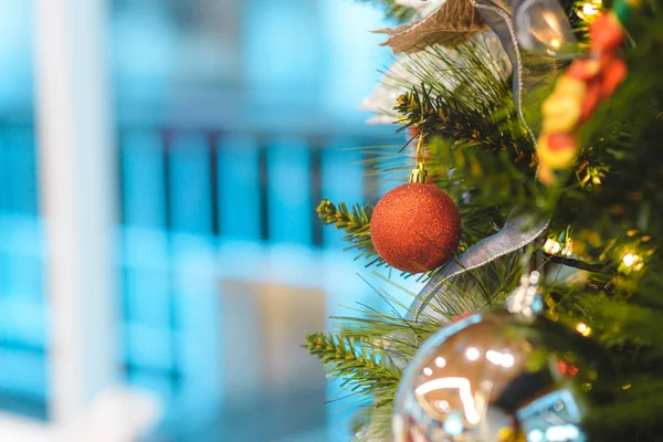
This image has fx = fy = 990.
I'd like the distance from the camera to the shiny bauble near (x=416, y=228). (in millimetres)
676 mm

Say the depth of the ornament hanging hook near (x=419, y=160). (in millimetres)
738 mm

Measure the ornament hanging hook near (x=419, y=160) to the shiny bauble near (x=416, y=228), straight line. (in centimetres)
8.0 cm

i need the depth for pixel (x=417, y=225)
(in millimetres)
676 mm

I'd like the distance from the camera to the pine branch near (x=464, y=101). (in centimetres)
75.1 cm

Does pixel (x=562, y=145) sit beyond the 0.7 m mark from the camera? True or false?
false

